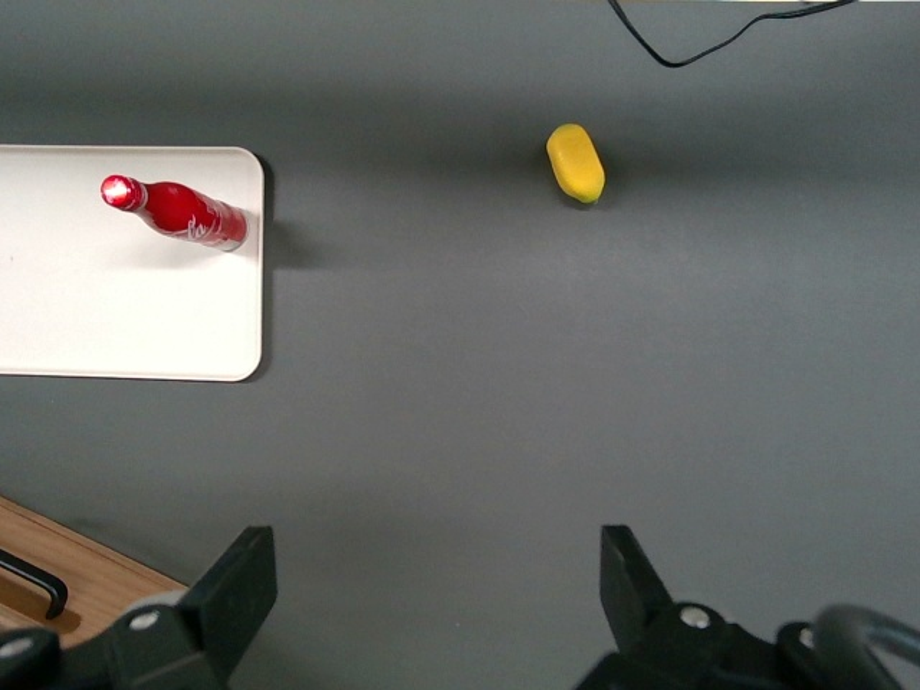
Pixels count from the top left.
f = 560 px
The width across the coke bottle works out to 4.9 cm.
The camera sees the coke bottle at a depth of 50.9 cm.
